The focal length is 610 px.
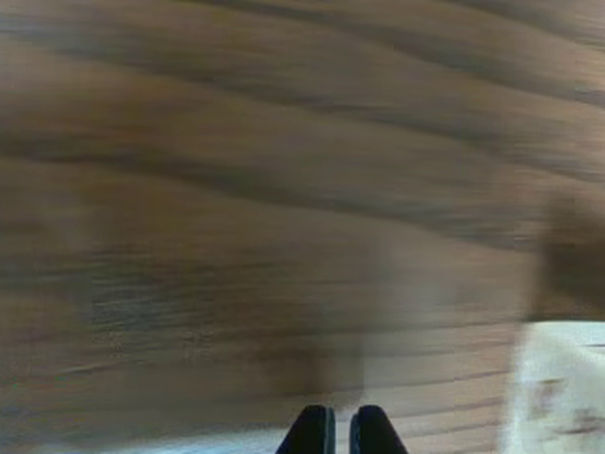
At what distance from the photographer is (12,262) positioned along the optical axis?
0.282 ft

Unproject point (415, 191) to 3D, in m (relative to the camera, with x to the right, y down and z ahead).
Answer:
(0.019, -0.006, 0.100)

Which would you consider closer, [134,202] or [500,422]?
[134,202]

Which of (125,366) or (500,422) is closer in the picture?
(125,366)

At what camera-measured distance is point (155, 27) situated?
0.084 metres

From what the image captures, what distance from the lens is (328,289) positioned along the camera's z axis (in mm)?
99

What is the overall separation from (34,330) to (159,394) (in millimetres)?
21

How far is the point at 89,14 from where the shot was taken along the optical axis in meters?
0.082

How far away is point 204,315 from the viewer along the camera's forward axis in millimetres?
95

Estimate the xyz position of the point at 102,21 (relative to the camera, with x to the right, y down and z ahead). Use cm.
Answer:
(-2.6, -2.7, 8.3)

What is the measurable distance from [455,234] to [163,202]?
0.048m

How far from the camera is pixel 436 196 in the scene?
10.1 centimetres

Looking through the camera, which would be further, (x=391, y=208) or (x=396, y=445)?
(x=391, y=208)

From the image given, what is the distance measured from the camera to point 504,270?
0.354 ft

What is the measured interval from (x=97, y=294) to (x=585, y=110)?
87 millimetres

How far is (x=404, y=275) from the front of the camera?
103 mm

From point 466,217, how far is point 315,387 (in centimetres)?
3.8

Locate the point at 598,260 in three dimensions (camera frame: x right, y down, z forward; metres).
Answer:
(0.056, 0.006, 0.113)

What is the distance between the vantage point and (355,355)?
103 mm

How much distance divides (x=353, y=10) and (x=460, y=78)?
2.1 cm

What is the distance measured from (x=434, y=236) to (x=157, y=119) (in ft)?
0.159
